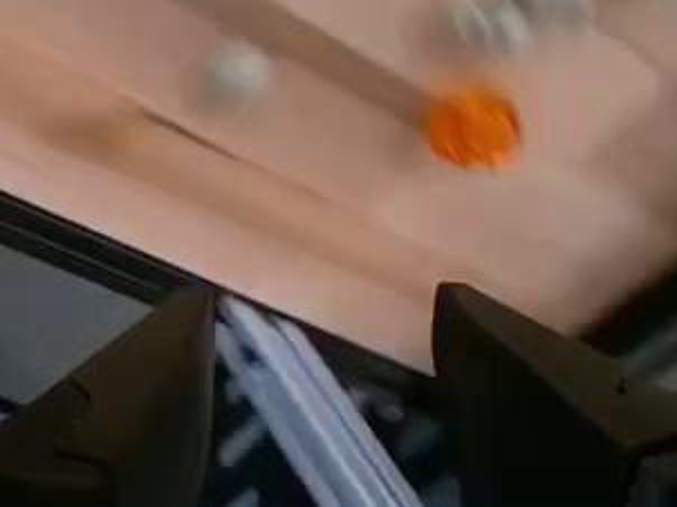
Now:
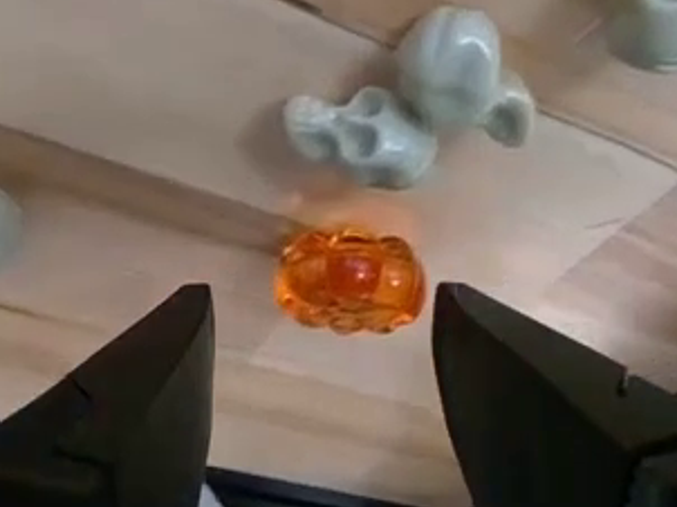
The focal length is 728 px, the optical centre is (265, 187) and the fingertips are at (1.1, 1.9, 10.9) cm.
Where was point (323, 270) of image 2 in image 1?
[471, 126]
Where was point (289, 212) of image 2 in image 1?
[435, 83]
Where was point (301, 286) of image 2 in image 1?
[454, 138]
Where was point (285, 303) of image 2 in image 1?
[442, 152]
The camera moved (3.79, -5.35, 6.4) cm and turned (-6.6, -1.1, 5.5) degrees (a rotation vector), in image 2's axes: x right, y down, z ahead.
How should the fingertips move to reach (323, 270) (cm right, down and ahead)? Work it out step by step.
Same point in image 1: (471, 126)
Lens distortion: small
Corrected for the turn = (471, 126) rotated by (6.6, 1.1, -5.5) degrees = (479, 19)
Disparity in y = 19 - 270 = -251 px
Pixels from centre = 19 - 187 = -168 px
Depth = (focal length × move down - pixels from centre × move ahead) / disparity = (728 × (-5.35) - (-168) × 6.4) / (-251) = (-3894.8 - (-1075.2)) / (-251) = -2819.6 / (-251) = 11.2 cm
Right of the camera = (x - centre x) × depth / focal length = (323 - 265) × 11.2 / 728 = 0.9 cm
Down from the camera = (y - centre y) × depth / focal length = (270 - 187) × 11.2 / 728 = 1.3 cm
From the fingertips = (right, down, depth) - fingertips = (0.9, 1.3, 11.2) - (1.1, 1.9, 10.9) = (-0.2, -0.6, 0.3) cm
If I closed now, would that point be between the fingertips? yes
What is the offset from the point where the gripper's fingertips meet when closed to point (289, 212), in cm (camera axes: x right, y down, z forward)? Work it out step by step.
Same point in image 1: (435, 83)
Lens distortion: small
Corrected for the turn = (435, 83) rotated by (6.6, 1.1, -5.5) degrees = (439, -22)
Disparity in y = -22 - 212 = -234 px
Pixels from centre = -22 - 187 = -209 px
Depth = (focal length × move down - pixels from centre × move ahead) / disparity = (728 × (-5.35) - (-209) × 6.4) / (-234) = (-3894.8 - (-1337.6)) / (-234) = -2557.2 / (-234) = 10.9 cm
Right of the camera = (x - centre x) × depth / focal length = (289 - 265) × 10.9 / 728 = 0.4 cm
Down from the camera = (y - centre y) × depth / focal length = (212 - 187) × 10.9 / 728 = 0.4 cm
From the fingertips = (right, down, depth) - fingertips = (0.4, 0.4, 10.9) - (1.1, 1.9, 10.9) = (-0.7, -1.5, 0.0) cm
If I closed now, would that point be between the fingertips? maybe
